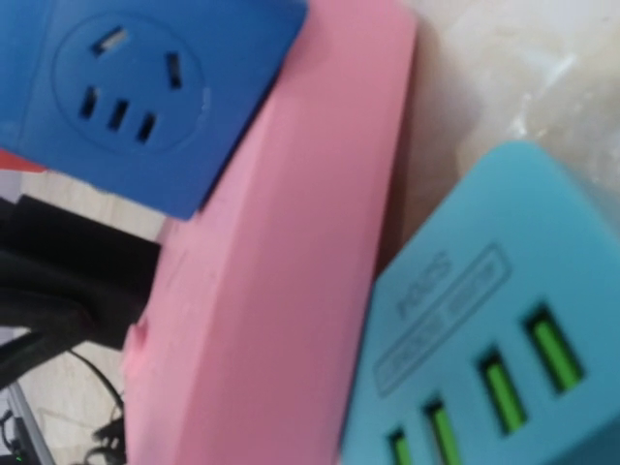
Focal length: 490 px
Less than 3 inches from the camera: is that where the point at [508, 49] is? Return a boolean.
False

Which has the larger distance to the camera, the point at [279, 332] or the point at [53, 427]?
The point at [53, 427].

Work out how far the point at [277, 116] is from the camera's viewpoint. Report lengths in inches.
3.5 inches.

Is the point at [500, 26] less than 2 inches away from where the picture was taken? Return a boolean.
False

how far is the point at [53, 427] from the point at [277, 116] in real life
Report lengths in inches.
18.0 inches.

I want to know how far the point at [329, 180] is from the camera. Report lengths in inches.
3.6 inches.

